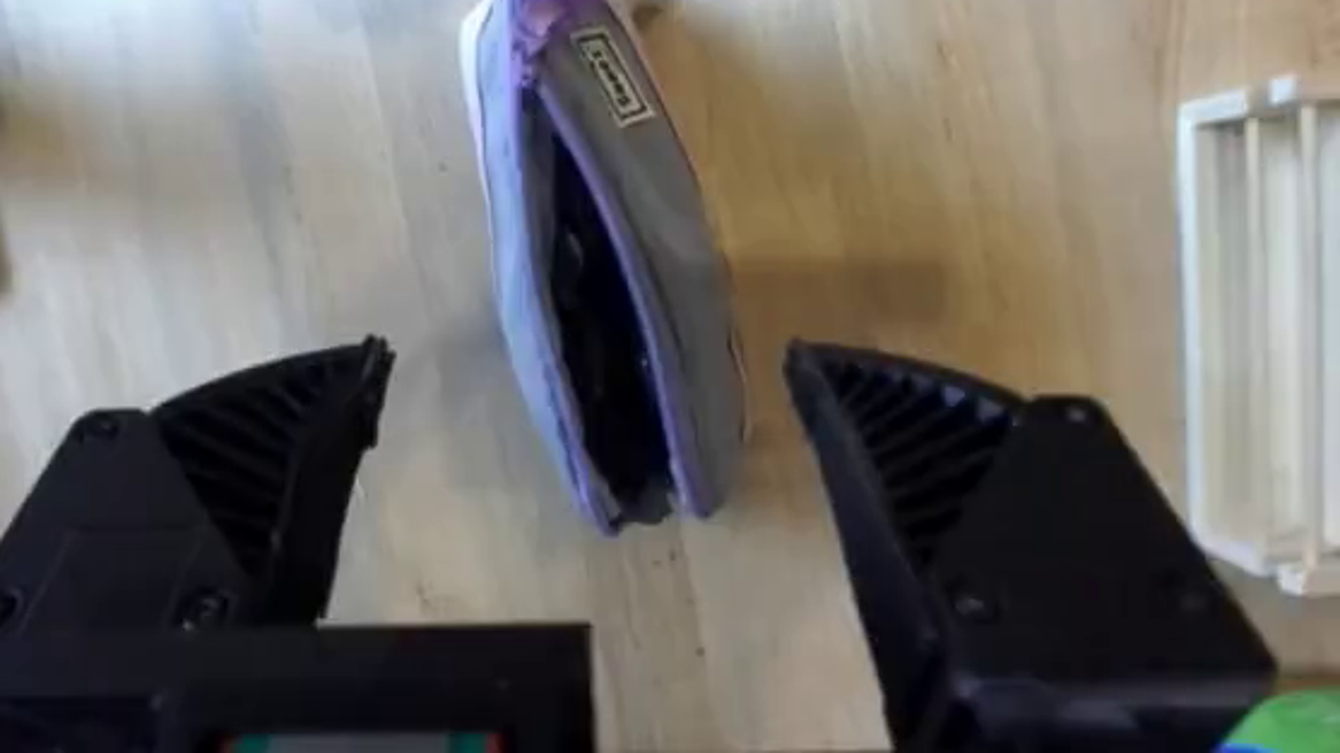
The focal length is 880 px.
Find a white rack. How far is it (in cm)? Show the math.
Pixel: (1269, 321)
Edge pixels: (1258, 87), (1258, 576)
Apparent size = 576 - 87 = 489 px
True size ≈ 18.4 cm
Distance from the camera = focal length × true size / apparent size = 880 × 18.4 / 489 = 33.1 cm
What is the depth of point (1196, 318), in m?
0.365
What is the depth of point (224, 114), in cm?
39.1
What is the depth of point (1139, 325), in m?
0.374
